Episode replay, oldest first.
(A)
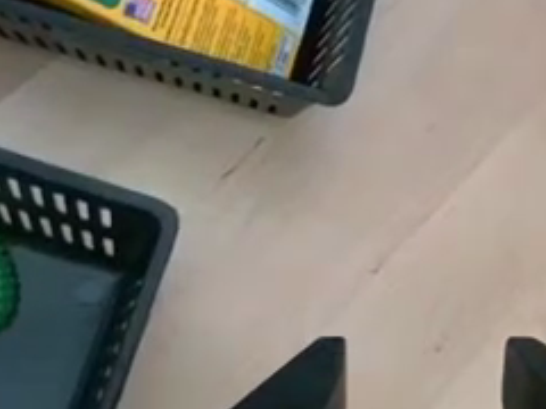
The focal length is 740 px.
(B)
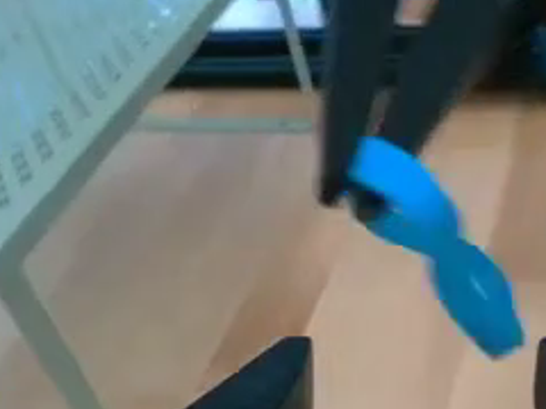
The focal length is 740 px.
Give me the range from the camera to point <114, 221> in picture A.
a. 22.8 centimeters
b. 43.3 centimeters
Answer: a
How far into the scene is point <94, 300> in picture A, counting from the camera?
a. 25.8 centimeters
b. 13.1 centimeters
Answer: a
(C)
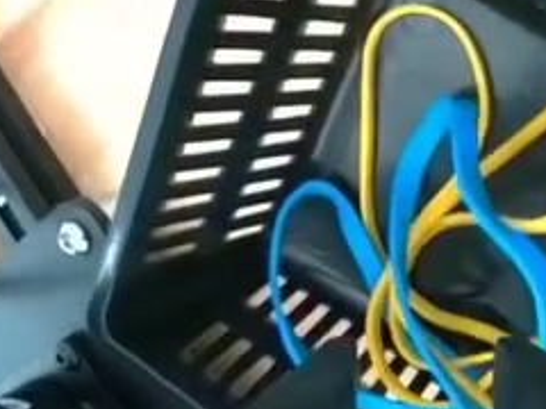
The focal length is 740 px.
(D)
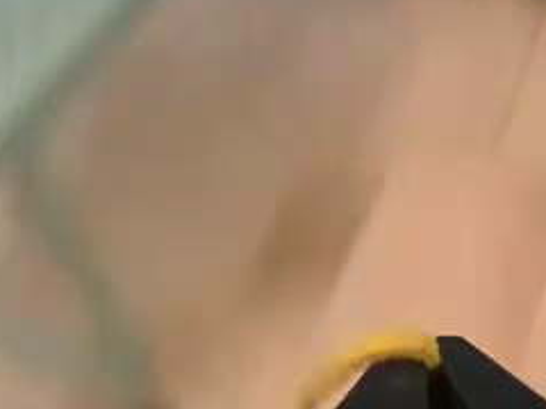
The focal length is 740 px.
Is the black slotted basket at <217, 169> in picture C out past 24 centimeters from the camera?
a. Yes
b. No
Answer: b
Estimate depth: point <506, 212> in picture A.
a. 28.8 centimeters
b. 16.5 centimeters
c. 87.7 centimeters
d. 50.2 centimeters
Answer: a
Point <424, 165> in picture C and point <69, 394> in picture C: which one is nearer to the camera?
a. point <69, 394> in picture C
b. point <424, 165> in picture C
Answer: b
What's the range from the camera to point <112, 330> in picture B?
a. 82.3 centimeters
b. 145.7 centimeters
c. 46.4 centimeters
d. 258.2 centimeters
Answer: c
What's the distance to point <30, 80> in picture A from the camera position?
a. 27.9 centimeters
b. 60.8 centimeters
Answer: a
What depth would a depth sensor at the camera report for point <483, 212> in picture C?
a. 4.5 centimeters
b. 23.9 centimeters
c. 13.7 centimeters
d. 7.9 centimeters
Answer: c
